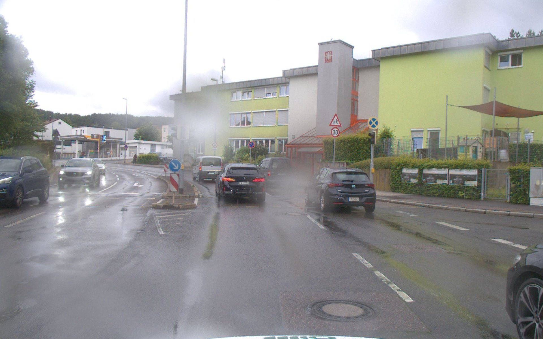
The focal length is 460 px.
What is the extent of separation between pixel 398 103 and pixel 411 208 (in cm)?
2481

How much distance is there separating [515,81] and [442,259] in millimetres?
33930

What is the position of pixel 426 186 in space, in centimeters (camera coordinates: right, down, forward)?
(731, 90, 2220)

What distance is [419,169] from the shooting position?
22344 millimetres

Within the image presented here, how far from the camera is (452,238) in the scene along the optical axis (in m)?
10.0

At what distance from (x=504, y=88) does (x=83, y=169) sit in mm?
31946

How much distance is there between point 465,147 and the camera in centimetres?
2649

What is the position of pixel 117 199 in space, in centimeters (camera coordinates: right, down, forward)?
(-633, 125, 1828)

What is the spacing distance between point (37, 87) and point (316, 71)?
2858 centimetres

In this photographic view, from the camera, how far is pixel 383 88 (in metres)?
40.4

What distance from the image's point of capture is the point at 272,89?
5527cm

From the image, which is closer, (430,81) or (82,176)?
(82,176)

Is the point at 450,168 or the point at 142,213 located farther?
the point at 450,168

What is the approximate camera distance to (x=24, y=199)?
15.0 m

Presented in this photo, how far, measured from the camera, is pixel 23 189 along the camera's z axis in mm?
14739

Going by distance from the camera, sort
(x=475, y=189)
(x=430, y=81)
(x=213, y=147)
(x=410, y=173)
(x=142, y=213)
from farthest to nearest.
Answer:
1. (x=213, y=147)
2. (x=430, y=81)
3. (x=410, y=173)
4. (x=475, y=189)
5. (x=142, y=213)

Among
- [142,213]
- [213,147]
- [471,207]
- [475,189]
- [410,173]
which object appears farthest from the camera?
[213,147]

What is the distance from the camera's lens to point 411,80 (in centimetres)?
3891

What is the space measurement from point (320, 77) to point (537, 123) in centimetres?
1834

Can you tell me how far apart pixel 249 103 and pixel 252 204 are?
135 ft

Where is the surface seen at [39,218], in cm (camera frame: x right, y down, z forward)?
(-617, 129, 1193)

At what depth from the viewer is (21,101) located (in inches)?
933

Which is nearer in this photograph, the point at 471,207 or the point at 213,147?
the point at 471,207
